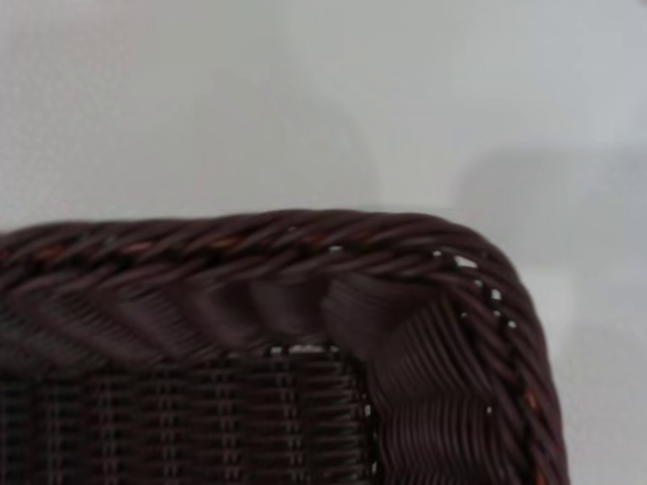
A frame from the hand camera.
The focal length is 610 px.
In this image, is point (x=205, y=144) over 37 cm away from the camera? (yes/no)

No

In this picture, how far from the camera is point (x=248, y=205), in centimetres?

~24.6 cm

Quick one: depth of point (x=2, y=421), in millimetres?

~237 mm

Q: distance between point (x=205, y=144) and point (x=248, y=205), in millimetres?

~30 mm

